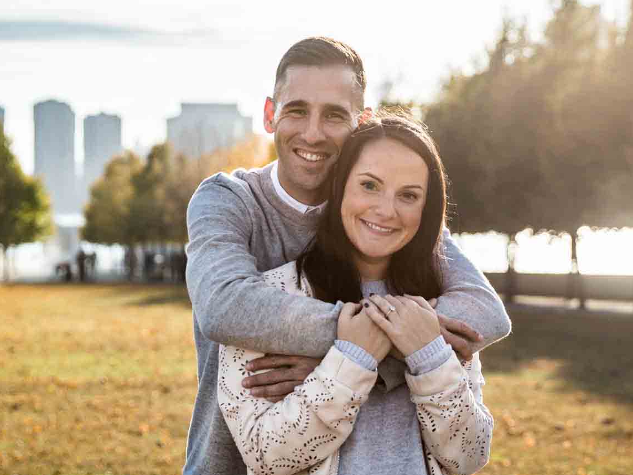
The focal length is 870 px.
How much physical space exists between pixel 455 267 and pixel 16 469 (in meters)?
7.35

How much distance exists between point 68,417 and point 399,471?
32.5 feet

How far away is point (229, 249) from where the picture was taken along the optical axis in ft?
8.57

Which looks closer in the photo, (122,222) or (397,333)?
(397,333)

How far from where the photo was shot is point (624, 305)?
27.3 metres

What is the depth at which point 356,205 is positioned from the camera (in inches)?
99.9

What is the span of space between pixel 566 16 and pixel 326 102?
25.3 metres

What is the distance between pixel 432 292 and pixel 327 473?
0.70m

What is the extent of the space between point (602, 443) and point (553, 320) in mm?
13805

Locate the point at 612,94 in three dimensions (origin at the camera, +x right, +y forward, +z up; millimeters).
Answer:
(7953, 23086, 3839)

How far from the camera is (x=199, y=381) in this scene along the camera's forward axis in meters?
2.69

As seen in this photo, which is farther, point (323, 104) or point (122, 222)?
point (122, 222)

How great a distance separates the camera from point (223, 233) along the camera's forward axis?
2.67m

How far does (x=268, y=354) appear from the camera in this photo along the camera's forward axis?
7.99 ft

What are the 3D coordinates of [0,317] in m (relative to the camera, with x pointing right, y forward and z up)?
(-9.44, 26.32, -2.40)

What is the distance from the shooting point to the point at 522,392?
13.2 m

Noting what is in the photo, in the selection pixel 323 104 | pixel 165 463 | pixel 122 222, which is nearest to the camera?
pixel 323 104

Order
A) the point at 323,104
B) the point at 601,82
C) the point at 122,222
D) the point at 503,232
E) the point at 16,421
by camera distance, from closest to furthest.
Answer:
the point at 323,104
the point at 16,421
the point at 601,82
the point at 503,232
the point at 122,222

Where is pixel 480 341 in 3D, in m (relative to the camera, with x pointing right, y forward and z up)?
(0.50, 2.63, -0.32)

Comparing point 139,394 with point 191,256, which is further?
point 139,394

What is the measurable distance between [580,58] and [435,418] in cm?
2449

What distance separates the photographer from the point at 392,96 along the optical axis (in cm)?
3325

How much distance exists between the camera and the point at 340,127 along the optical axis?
9.26ft
